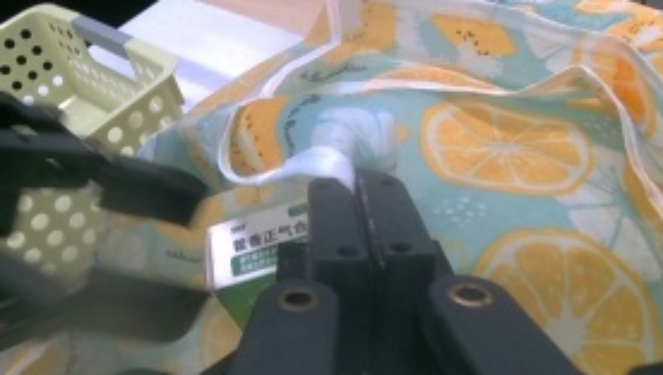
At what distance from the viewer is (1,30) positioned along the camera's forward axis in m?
0.397

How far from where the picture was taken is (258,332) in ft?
0.205

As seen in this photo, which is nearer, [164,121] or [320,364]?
[320,364]

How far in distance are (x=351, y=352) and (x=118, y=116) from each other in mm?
241

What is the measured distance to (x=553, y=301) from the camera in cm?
14.5

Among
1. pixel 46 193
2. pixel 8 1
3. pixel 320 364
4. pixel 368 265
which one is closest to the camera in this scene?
pixel 320 364

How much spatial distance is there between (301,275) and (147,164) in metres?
0.131

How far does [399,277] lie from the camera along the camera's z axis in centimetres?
7.8

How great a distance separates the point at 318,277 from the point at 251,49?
0.396 metres

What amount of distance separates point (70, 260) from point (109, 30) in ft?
0.530

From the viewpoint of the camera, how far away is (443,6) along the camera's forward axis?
0.199 metres

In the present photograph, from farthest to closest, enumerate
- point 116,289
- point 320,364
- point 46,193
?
point 46,193, point 116,289, point 320,364

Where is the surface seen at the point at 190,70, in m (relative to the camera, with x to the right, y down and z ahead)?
(-0.121, -0.100, 0.443)

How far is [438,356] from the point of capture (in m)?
0.067

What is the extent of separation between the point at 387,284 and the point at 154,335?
0.106 m

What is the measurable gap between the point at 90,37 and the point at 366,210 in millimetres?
334

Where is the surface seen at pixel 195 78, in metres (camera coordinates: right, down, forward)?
(-0.115, -0.092, 0.434)

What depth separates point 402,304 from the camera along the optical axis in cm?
7.9

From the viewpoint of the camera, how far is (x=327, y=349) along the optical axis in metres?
0.060

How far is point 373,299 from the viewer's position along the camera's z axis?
81mm

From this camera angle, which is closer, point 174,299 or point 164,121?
point 174,299

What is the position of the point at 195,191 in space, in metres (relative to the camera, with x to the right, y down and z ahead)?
(-0.052, 0.001, 0.199)

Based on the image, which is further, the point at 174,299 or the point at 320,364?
the point at 174,299
